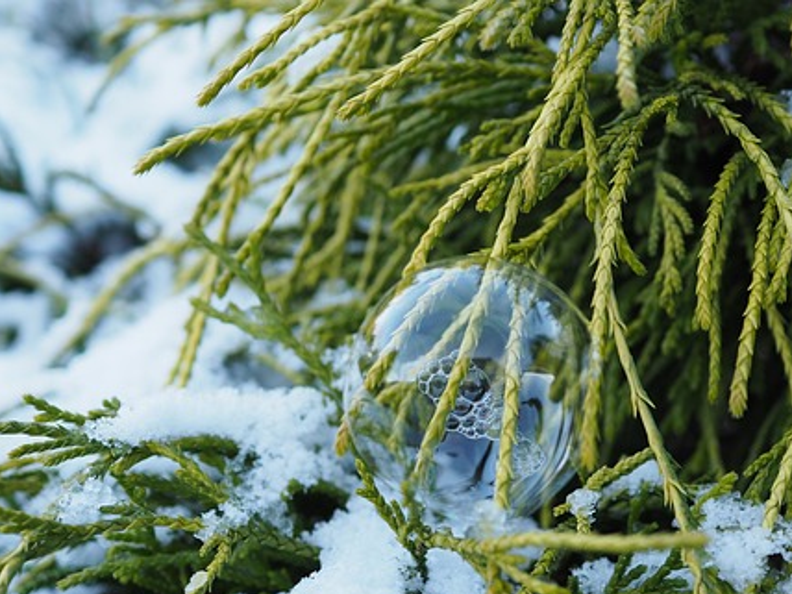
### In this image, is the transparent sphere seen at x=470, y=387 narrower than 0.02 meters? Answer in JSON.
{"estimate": false}

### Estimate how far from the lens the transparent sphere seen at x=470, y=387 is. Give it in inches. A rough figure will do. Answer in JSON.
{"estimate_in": 9}

